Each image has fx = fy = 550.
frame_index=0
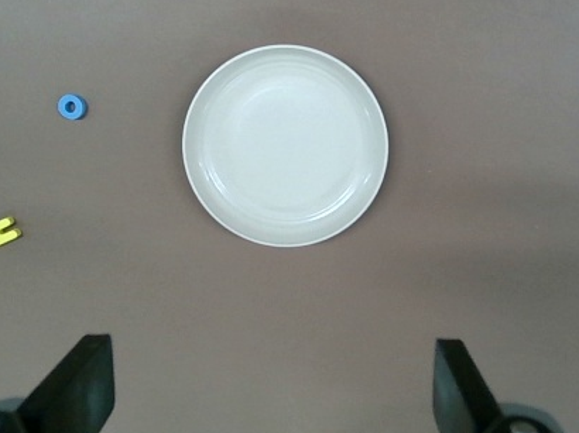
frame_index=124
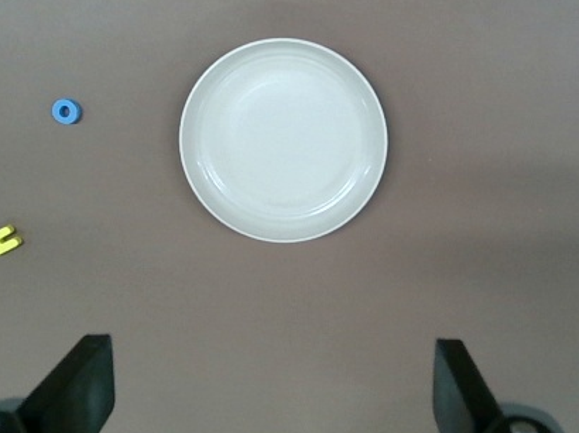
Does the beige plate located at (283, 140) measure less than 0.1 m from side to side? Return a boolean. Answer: False
